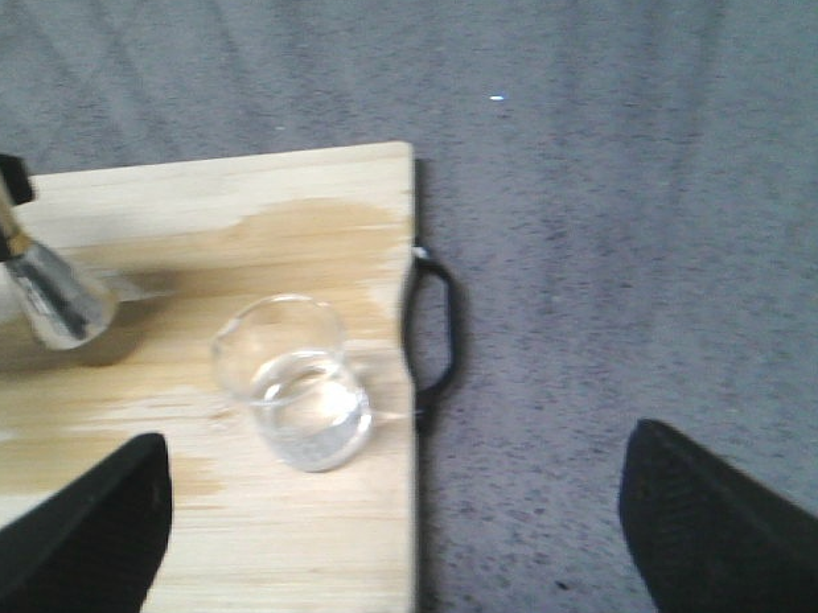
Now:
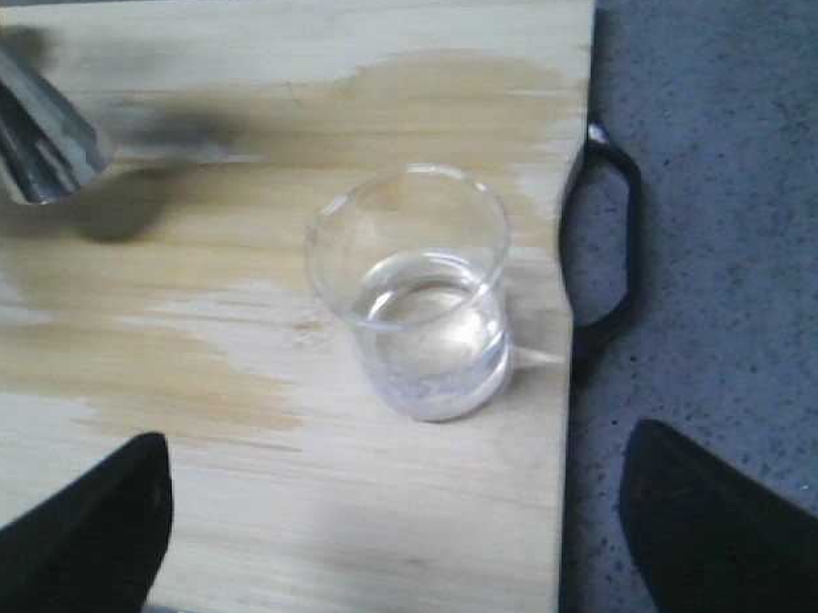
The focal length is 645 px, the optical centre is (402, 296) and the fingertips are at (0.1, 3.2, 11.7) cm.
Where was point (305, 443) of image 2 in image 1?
[227, 501]
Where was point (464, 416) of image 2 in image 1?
[341, 465]
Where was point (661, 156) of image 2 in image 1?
[470, 264]
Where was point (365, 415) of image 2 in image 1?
[270, 474]
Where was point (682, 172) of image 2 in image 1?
[484, 274]
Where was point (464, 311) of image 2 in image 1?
[329, 387]
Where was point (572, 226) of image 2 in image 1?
[413, 320]
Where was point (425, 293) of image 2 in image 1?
[304, 380]
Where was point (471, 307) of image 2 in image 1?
[333, 384]
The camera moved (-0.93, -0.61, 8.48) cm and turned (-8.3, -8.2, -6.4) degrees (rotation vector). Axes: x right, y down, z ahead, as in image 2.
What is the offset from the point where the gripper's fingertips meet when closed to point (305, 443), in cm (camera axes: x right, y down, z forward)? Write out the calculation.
Same point in image 1: (227, 501)
Lens distortion: small
With the camera's turn undone = (227, 501) rotated by (8.3, 8.2, 6.4) degrees = (312, 383)
Parallax in y = 383 − 443 = -60 px
Pixels from centre = 383 − 296 = 87 px
Depth = (focal length × move down − pixels from centre × move ahead) ÷ parallax = (645 × (-0.61) − 87 × 8.48) ÷ (-60) = (-393.45 − 737.76) ÷ (-60) = -1131.21 ÷ (-60) = 18.9 cm
Right of the camera = (x − centre x) × depth ÷ focal length = (305 − 402) × 18.9 ÷ 645 = -2.8 cm
Down from the camera = (y − centre y) × depth ÷ focal length = (443 − 296) × 18.9 ÷ 645 = 4.3 cm
Offset = (right, down, depth) − fingertips = (-2.8, 4.3, 18.9) − (0.1, 3.2, 11.7) = (-2.9, 1.1, 7.2) cm
Between the fingers? no
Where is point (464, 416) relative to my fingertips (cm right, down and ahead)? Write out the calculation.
Same point in image 1: (341, 465)
Lens distortion: small
With the camera's turn undone = (341, 465) rotated by (8.3, 8.2, 6.4) degrees = (421, 365)
Parallax in y = 365 − 416 = -51 px
Pixels from centre = 365 − 296 = 69 px
Depth = (focal length × move down − pixels from centre × move ahead) ÷ parallax = (645 × (-0.61) − 69 × 8.48) ÷ (-51) = (-393.45 − 585.12) ÷ (-51) = -978.57 ÷ (-51) = 19.2 cm
Right of the camera = (x − centre x) × depth ÷ focal length = (464 − 402) × 19.2 ÷ 645 = 1.8 cm
Down from the camera = (y − centre y) × depth ÷ focal length = (416 − 296) × 19.2 ÷ 645 = 3.6 cm
Offset = (right, down, depth) − fingertips = (1.8, 3.6, 19.2) − (0.1, 3.2, 11.7) = (1.7, 0.4, 7.5) cm
Between the fingers? no
